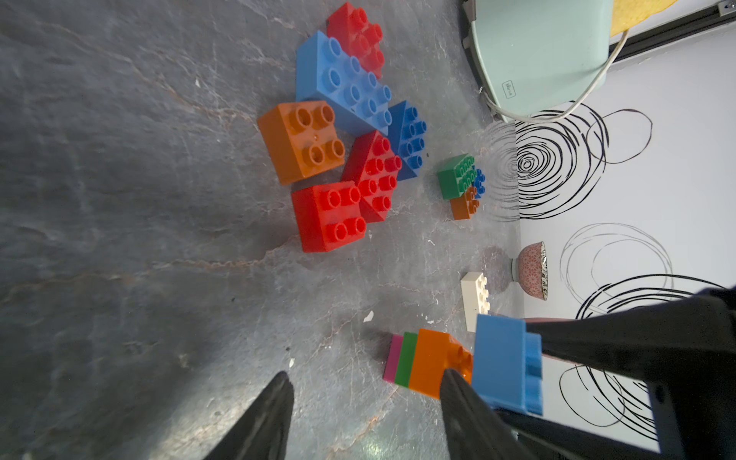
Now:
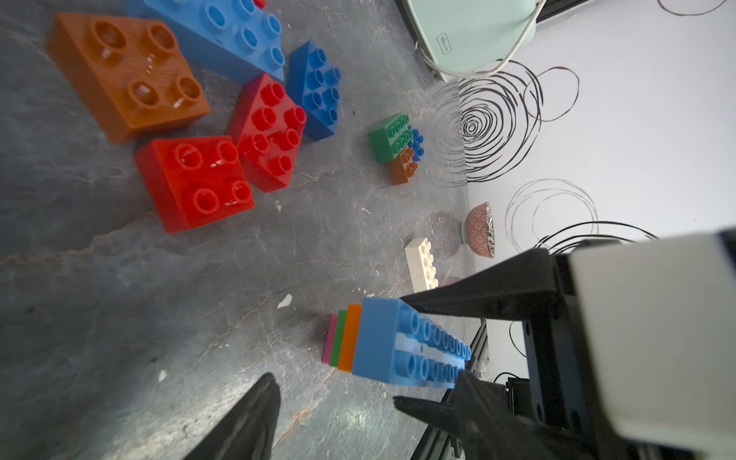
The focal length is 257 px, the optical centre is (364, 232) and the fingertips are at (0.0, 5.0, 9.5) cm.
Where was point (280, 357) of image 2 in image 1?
[362, 366]
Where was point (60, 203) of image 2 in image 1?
[253, 226]
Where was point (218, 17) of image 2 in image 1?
[355, 93]
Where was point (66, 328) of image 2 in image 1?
[248, 316]
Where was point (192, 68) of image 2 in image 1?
[335, 131]
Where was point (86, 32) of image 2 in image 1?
[291, 115]
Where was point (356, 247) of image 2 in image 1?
[422, 275]
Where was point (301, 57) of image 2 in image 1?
[399, 114]
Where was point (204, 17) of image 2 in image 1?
[348, 95]
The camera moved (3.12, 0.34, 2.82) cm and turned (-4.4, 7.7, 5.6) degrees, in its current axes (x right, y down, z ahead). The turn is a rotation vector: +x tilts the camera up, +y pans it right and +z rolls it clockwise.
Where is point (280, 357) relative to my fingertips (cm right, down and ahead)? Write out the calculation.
In image 1: (362, 366)
Lens distortion: small
Without the rotation = (362, 366) rotated by (4.4, -7.7, -5.6) degrees = (340, 344)
Disparity in x = 340 - 280 = 60 px
Pixels from centre = 340 - 364 = -24 px
Depth = (focal length * move right - pixels from centre * move ahead) / disparity = (257 * 3.12 - (-24) * 2.82) / 60 = (801.84 - (-67.68)) / 60 = 869.52 / 60 = 14.5 cm
Right of the camera ≈ -4.7 cm
Down from the camera ≈ 6.6 cm
From the fingertips = (right, down, depth) - fingertips = (-4.7, 6.6, 14.5) - (0.0, 5.0, 9.5) = (-4.7, 1.6, 5.0) cm
Between the fingers? no
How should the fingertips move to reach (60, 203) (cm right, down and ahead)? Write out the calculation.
In image 1: (253, 226)
Lens distortion: small
Without the rotation = (253, 226) rotated by (4.4, -7.7, -5.6) degrees = (208, 219)
Disparity in x = 208 - 60 = 148 px
Pixels from centre = 208 - 364 = -156 px
Depth = (focal length * move right - pixels from centre * move ahead) / disparity = (257 * 3.12 - (-156) * 2.82) / 148 = (801.84 - (-439.92)) / 148 = 1241.76 / 148 = 8.4 cm
Right of the camera = (x - centre x) * depth / focal length = (60 - 364) * 8.4 / 257 = -9.9 cm
Down from the camera = (y - centre y) * depth / focal length = (203 - 232) * 8.4 / 257 = -0.9 cm
From the fingertips = (right, down, depth) - fingertips = (-9.9, -0.9, 8.4) - (0.0, 5.0, 9.5) = (-9.9, -5.9, -1.1) cm
Between the fingers? no
